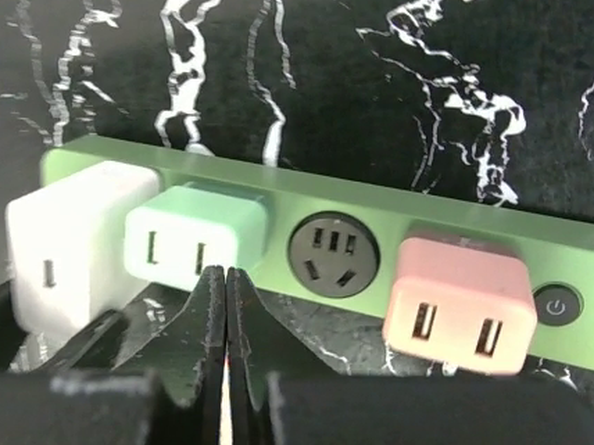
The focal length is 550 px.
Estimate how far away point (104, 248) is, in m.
0.19
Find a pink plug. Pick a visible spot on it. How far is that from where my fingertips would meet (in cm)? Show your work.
Where the fingertips would meet: at (225, 280), depth ≈ 14.9 cm
Pink plug: at (458, 308), depth ≈ 15.7 cm
Forward = object depth − fingertip depth = 15.7 − 14.9 = 0.8 cm
Right of the fingertips ≈ 6.7 cm
Down from the fingertips ≈ 0.9 cm
Distance = √(forward² + right² + down²) = √(0.8² + 6.7² + 0.9²) = 6.8 cm
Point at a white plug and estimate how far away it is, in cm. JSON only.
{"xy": [67, 252], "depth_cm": 18.5}
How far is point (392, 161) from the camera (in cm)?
23.4
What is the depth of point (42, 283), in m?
0.20
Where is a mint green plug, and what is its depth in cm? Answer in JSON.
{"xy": [192, 239], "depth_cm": 18.1}
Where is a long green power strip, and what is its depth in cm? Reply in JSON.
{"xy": [448, 225], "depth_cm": 19.5}
